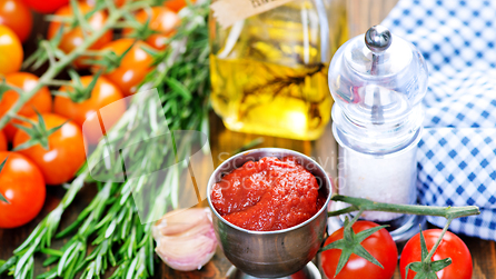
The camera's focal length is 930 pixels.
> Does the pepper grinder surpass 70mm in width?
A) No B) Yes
A
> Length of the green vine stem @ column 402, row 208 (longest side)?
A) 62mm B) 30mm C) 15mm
A
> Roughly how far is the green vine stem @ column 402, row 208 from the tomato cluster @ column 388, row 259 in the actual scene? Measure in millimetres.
22mm
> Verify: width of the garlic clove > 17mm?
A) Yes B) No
A
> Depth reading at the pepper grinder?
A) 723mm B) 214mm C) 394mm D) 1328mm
C
